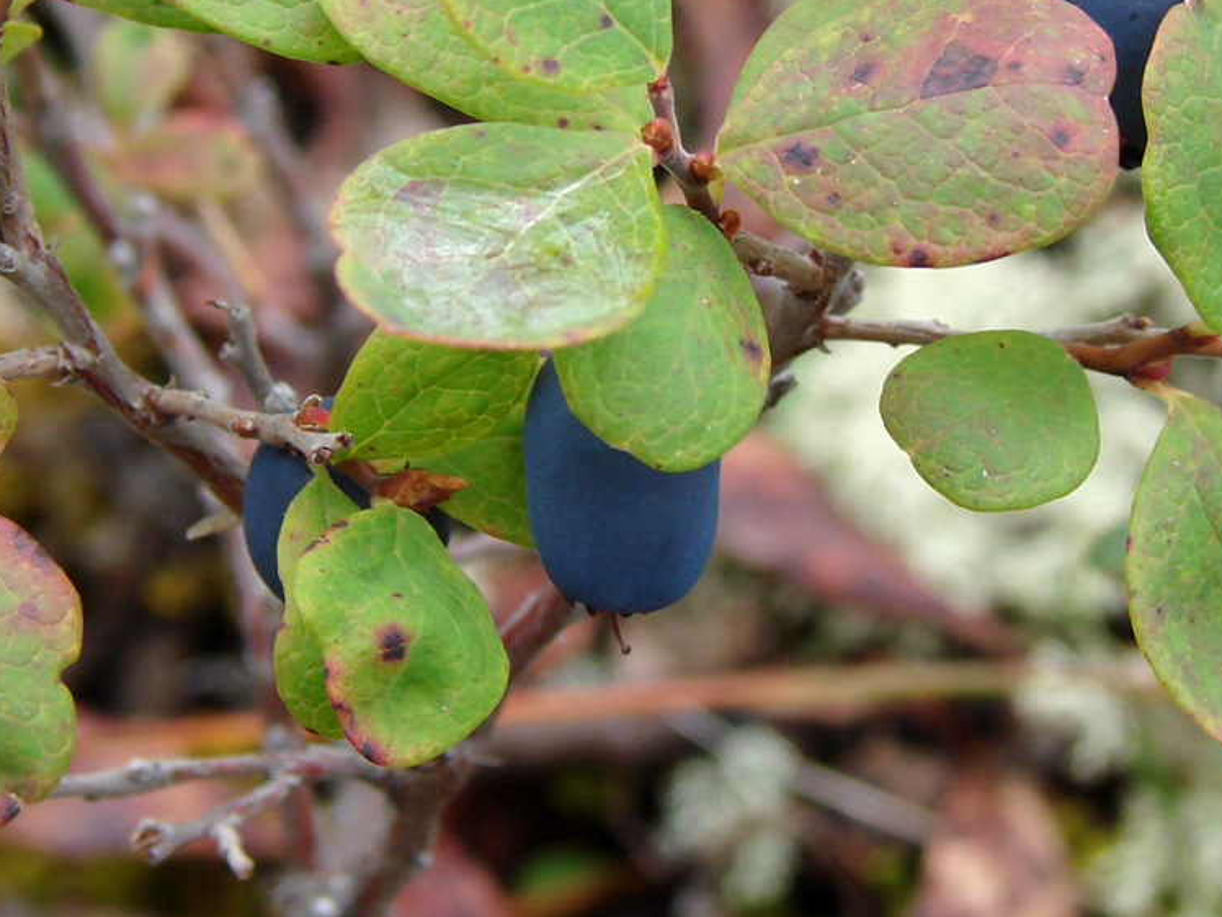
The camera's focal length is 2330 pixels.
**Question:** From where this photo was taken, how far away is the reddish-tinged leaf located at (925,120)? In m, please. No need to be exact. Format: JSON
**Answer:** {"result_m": 0.08}

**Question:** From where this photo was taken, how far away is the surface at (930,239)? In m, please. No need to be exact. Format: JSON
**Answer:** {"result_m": 0.08}

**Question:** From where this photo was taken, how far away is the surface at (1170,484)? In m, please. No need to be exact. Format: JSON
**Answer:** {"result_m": 0.09}

